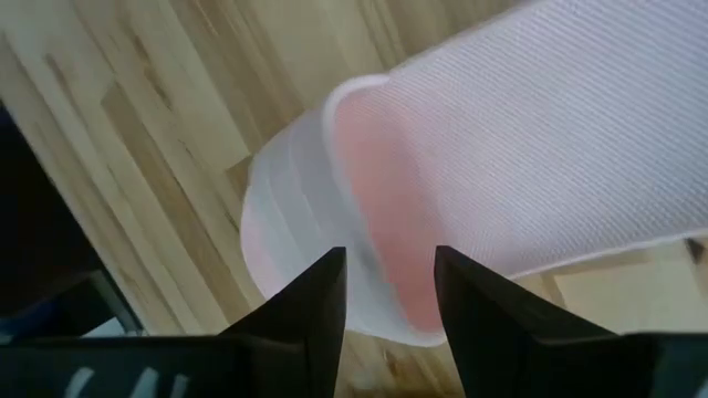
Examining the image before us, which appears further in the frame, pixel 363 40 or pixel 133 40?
pixel 133 40

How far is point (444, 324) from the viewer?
9.6 centimetres

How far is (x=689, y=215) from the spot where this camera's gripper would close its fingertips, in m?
0.097

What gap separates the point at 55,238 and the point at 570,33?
2.491 ft

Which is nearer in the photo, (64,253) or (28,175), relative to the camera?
(28,175)

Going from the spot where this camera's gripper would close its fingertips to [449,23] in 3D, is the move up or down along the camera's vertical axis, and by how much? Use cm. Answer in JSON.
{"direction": "up", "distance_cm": 9.1}

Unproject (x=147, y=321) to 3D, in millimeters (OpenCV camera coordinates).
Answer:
(-239, 136, 407)

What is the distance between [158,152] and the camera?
0.923 feet

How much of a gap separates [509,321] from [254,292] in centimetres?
25.4

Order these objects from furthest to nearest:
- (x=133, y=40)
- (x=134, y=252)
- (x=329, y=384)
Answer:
1. (x=134, y=252)
2. (x=133, y=40)
3. (x=329, y=384)

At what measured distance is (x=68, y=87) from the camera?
314 mm

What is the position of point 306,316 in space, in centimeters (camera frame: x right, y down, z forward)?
(-0.9, 2.1, 6.4)

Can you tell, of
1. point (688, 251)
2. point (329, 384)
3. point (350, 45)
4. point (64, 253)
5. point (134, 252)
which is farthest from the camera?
point (64, 253)

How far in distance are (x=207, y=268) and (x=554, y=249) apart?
27.1 centimetres

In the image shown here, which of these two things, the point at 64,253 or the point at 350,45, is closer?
the point at 350,45

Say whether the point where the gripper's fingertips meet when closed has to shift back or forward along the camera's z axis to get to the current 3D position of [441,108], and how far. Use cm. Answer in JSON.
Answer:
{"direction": "forward", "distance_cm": 3.0}

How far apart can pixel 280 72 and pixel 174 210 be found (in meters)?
0.173

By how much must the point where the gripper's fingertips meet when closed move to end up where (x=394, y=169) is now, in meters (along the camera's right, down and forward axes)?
(0.005, -0.032, 0.042)

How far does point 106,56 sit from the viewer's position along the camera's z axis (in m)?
0.269

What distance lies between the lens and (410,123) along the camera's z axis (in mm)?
145

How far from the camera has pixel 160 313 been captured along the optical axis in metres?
0.385

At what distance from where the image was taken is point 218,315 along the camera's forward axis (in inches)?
13.06

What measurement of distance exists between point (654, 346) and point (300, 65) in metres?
0.184

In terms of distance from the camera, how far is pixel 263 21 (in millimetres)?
189

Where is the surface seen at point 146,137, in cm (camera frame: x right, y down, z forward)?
(-16.7, -5.1, 28.3)

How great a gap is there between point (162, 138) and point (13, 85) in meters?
0.236

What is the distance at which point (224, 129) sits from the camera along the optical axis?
0.773 ft
